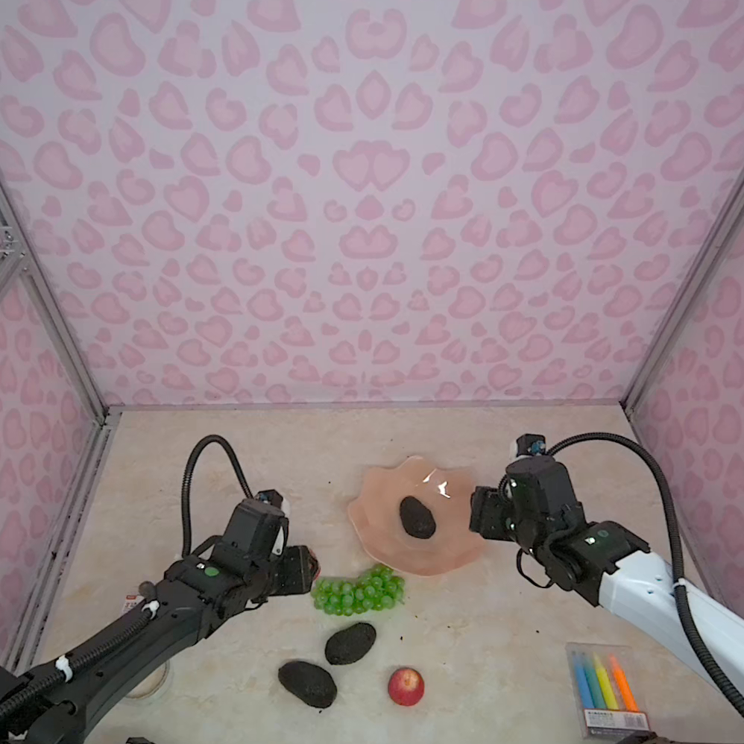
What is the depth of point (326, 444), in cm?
118.0
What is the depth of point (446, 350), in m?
1.159
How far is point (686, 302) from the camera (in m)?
1.040
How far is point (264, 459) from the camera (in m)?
1.143
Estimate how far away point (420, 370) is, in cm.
120.2
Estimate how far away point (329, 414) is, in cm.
122.5
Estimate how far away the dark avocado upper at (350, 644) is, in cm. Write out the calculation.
Edges: (325, 656), (375, 631)
Actual size ≈ 8.6 cm
Size in the image = √((375 - 325)² + (656 - 631)²) = 56 px
Focal length ≈ 560 px
Distance from the camera = focal length · actual size / size in the image = 560 · 8.6 / 56 = 86.0 cm
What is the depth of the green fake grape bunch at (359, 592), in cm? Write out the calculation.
Edges: (312, 602), (406, 581)
Actual size ≈ 15.8 cm
Size in the image = √((406 - 312)² + (602 - 581)²) = 96 px
Distance from the camera = focal length · actual size / size in the image = 560 · 15.8 / 96 = 92.2 cm
